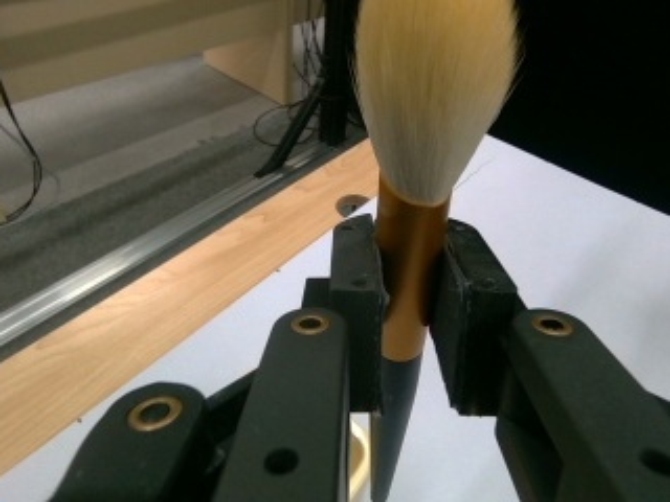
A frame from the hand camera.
depth of the spot at pixel (139,32)
Give it in meters. Leave out the unit.
1.42
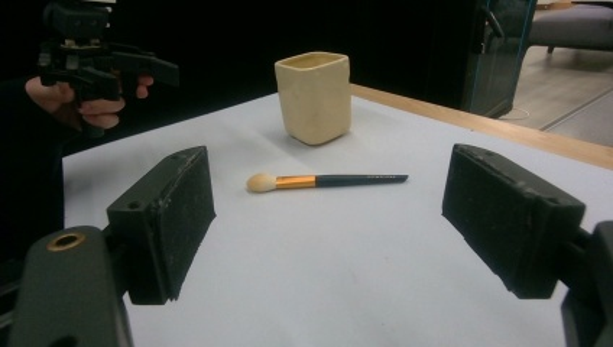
depth of the spot at pixel (479,55)
Give it in meters. Leave out the unit.
1.47
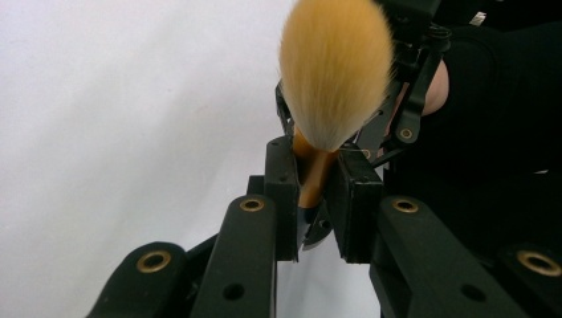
depth of the spot at pixel (366,236)
Give it in meters. Leave out the unit.
0.08
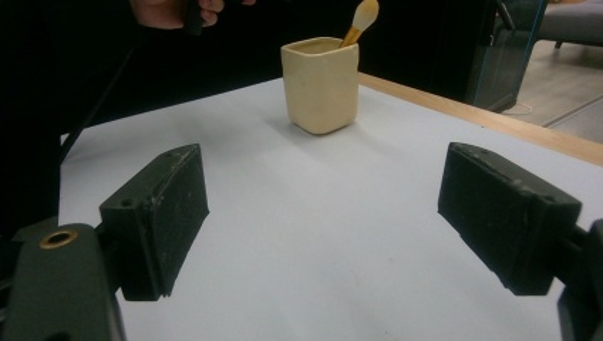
depth of the spot at pixel (440,235)
Give it in meters. Leave out the unit.
0.26
